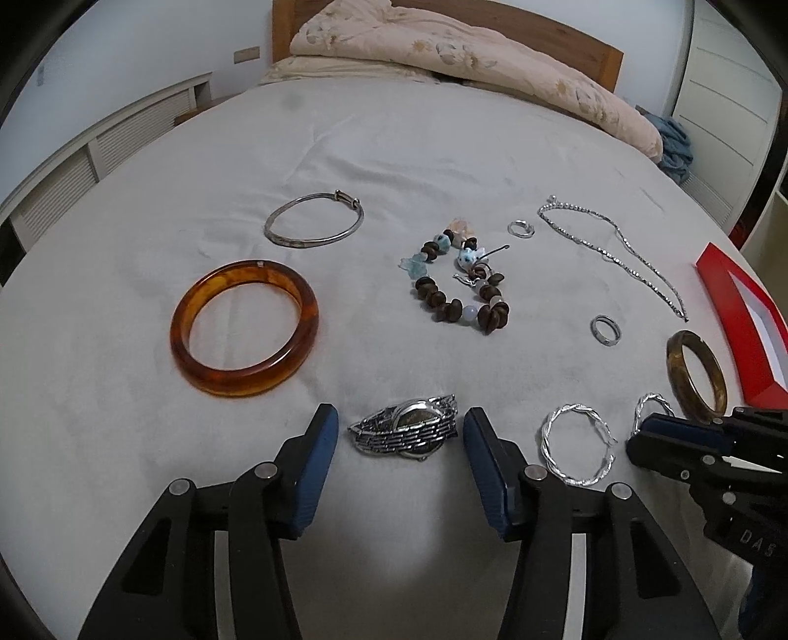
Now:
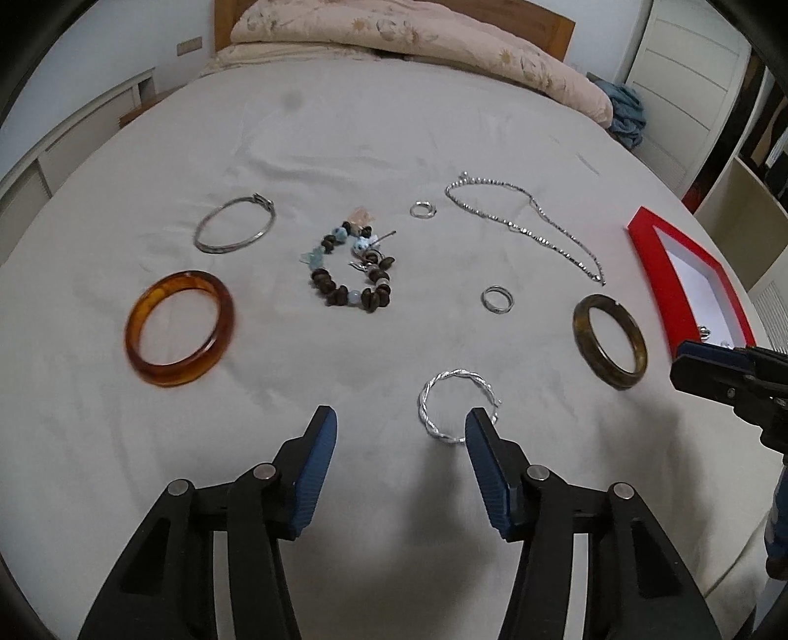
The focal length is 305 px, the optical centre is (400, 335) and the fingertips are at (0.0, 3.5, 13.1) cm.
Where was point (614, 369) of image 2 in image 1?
[703, 408]
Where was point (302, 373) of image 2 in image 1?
[411, 399]
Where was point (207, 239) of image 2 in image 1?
[281, 231]
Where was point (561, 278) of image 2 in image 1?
[653, 312]
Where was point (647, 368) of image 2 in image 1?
[727, 407]
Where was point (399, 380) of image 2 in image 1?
[518, 412]
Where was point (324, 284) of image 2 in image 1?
[434, 296]
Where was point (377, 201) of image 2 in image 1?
[472, 215]
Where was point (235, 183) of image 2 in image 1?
[313, 179]
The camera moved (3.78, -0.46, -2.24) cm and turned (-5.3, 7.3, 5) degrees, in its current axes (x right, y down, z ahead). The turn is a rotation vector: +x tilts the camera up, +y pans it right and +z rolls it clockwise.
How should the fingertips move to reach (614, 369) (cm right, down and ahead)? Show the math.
Match in image 1: (703, 408)
Lens distortion: too large to triangulate
Estimated depth ≈ 16.3 cm
Right of the camera ≈ 14.0 cm
Down from the camera ≈ 2.3 cm
From the fingertips = (right, down, depth) − fingertips = (14.0, 2.3, 16.3) − (0.0, 3.5, 13.1) = (14.0, -1.2, 3.2) cm
Would closing now pinch that exact spot? no
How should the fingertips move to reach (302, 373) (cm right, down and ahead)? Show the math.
Match in image 1: (411, 399)
Lens distortion: small
With the camera's turn undone = (411, 399) rotated by (5.3, -7.3, -5) degrees = (376, 371)
Parallax in x = 376 − 302 = 74 px
Pixels from centre = 376 − 400 = -24 px
Depth = (focal length × move right − pixels from centre × move ahead) / parallax = (305 × 3.78 − (-24) × (-2.24)) / 74 = (1152.9 − 53.76) / 74 = 1099.14 / 74 = 14.9 cm
Right of the camera ≈ -5.0 cm
Down from the camera ≈ 2.0 cm
From the fingertips = (right, down, depth) − fingertips = (-5.0, 2.0, 14.9) − (0.0, 3.5, 13.1) = (-5.0, -1.5, 1.8) cm
Would closing now pinch that exact spot? no
